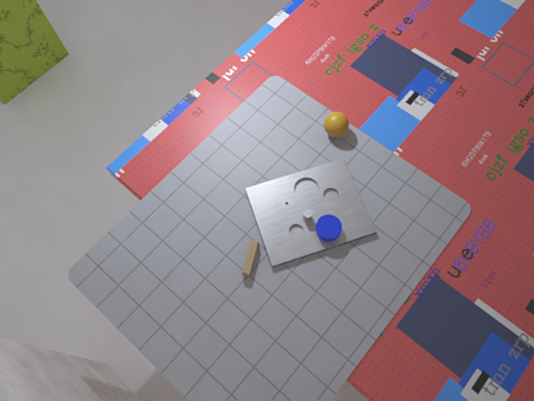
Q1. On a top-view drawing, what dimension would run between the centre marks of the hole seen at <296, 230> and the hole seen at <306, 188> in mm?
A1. Approx. 76 millimetres.

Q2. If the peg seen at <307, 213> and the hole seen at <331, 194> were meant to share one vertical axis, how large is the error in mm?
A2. Approx. 55 millimetres.

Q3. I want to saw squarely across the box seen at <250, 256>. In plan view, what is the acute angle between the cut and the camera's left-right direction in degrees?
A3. Approx. 18 degrees.

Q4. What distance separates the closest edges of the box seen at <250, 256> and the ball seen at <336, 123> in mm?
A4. Approx. 223 millimetres.

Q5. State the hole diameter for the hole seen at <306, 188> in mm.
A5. Approx. 41 millimetres.

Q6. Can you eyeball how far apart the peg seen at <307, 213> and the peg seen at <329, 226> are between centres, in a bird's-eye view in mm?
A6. Approx. 38 millimetres.

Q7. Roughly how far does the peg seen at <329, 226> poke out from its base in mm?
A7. Approx. 15 millimetres.

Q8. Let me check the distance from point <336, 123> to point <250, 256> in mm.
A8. Approx. 264 millimetres.

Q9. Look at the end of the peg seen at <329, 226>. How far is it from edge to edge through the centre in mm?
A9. Approx. 40 millimetres.

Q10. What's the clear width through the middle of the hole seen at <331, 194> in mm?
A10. Approx. 25 millimetres.

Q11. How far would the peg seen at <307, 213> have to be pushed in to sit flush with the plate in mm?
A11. Approx. 17 millimetres.

